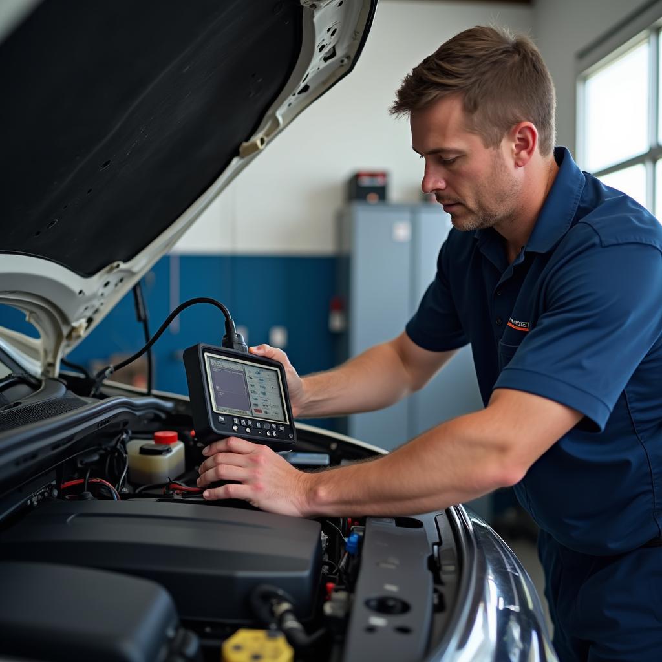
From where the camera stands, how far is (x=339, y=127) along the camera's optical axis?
4676 mm

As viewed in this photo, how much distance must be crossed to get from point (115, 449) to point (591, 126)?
12.3ft

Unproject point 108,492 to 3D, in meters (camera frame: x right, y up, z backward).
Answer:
(-0.39, -0.28, -1.15)

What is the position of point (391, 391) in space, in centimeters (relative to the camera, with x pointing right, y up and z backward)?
(16, -16, -171)

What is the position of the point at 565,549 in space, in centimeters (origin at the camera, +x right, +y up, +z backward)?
(49, -46, -137)

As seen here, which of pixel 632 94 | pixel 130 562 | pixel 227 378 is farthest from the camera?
pixel 632 94

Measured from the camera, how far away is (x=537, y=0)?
4602 millimetres

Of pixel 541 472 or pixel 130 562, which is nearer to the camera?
pixel 130 562

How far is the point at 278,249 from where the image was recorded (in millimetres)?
4695

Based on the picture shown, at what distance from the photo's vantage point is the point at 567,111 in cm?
417

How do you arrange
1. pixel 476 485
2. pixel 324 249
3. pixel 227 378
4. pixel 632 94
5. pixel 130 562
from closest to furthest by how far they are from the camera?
pixel 130 562 → pixel 476 485 → pixel 227 378 → pixel 632 94 → pixel 324 249

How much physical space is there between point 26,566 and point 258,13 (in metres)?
0.86

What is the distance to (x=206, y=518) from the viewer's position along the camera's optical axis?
91cm

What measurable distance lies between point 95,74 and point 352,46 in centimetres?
57

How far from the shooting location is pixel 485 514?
434 cm

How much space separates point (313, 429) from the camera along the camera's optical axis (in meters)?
1.65

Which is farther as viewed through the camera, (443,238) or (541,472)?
(443,238)

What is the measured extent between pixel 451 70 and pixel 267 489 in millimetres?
815

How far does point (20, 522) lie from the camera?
2.98 ft

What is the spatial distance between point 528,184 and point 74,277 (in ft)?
3.18

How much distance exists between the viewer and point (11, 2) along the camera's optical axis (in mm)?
704

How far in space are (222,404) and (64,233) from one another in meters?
0.48

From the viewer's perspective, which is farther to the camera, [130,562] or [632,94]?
[632,94]
